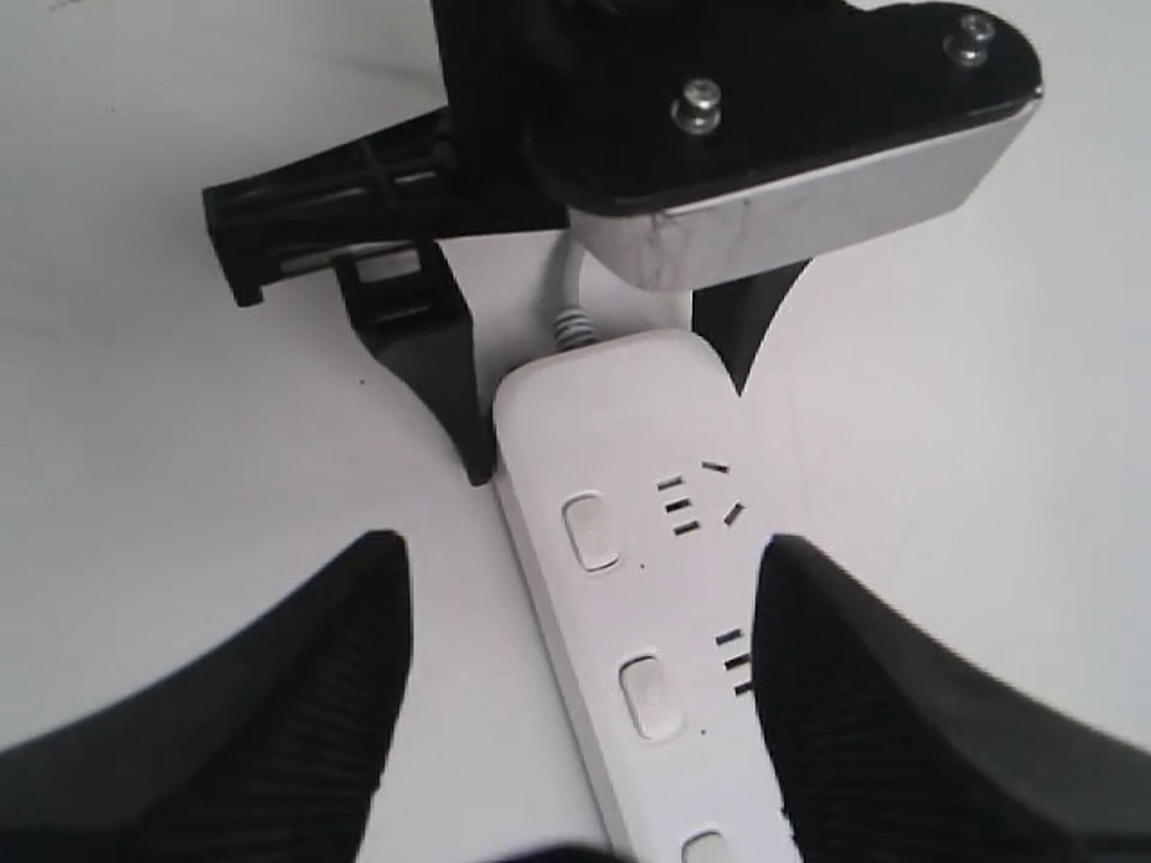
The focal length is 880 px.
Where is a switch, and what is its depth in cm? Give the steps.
Position in the image: (651, 696)
Edge pixels: (630, 707), (672, 691)
Apparent size = √((672 − 630)² + (707 − 691)²) = 45 px
Actual size ≈ 1.1 cm
Distance from the camera = focal length × actual size ÷ apparent size = 880 × 1.1 ÷ 45 = 21.5 cm
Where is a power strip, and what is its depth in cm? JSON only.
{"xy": [610, 434], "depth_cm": 23.8}
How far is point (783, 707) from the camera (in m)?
0.11
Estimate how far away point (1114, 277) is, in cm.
33.4
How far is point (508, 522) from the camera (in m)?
0.25
